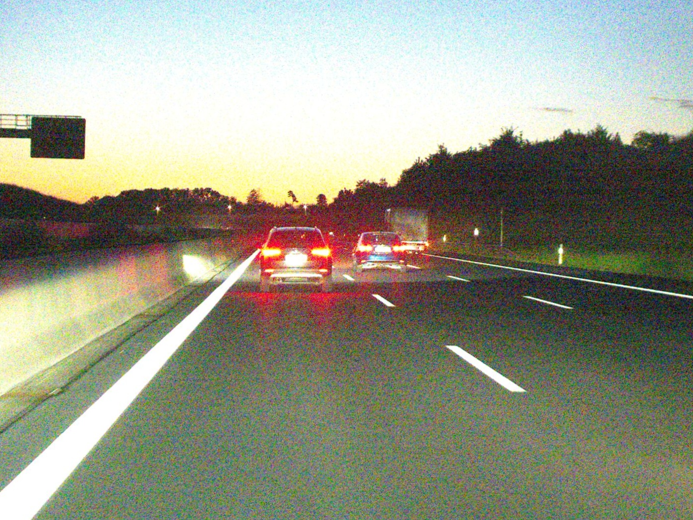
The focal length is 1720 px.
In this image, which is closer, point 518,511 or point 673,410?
point 518,511

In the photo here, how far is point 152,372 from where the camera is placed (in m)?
17.9

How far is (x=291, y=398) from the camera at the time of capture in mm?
15377

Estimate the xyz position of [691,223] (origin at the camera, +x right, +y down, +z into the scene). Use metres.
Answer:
(15.31, -1.59, 76.56)

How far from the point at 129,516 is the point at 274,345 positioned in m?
13.3

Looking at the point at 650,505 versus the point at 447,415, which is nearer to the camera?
the point at 650,505

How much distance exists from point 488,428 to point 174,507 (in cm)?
445

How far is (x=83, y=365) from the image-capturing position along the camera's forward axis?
63.0 ft

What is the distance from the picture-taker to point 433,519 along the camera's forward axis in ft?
30.0

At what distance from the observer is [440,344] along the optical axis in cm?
2261

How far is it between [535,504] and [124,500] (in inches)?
90.1

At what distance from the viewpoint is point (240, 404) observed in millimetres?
14835

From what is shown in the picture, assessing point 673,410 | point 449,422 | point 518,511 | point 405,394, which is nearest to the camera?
point 518,511

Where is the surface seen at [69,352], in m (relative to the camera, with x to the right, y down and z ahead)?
(-3.14, 1.05, 19.43)

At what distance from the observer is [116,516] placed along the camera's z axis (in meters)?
9.08

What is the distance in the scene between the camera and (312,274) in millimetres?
39596

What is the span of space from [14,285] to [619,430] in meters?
6.67

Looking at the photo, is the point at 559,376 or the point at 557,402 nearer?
the point at 557,402

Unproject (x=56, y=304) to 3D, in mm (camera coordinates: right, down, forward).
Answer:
(-3364, 511, 19874)

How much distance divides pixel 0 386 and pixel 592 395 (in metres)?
5.41

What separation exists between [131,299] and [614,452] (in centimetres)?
1729

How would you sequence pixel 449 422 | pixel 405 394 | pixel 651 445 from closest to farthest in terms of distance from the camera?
pixel 651 445, pixel 449 422, pixel 405 394

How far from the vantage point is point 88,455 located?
1142 centimetres
